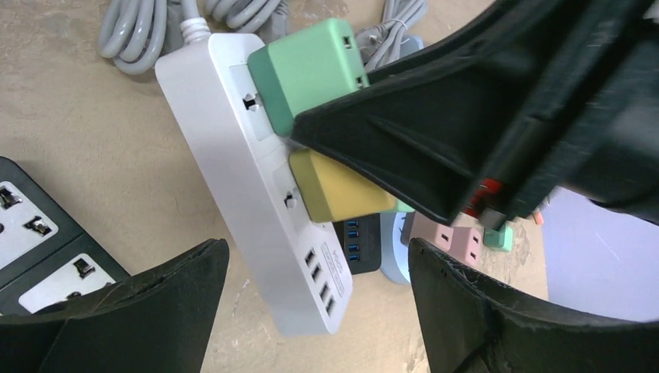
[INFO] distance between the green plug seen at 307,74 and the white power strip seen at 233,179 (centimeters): 5.7
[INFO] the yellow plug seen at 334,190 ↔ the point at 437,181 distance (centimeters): 5.2
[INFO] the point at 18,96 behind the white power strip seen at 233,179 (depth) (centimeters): 4.1
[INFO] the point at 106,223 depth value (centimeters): 21.4
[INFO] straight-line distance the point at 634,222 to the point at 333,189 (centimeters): 69.8
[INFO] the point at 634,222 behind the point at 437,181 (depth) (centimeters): 46.1
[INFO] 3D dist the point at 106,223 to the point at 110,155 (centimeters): 4.4
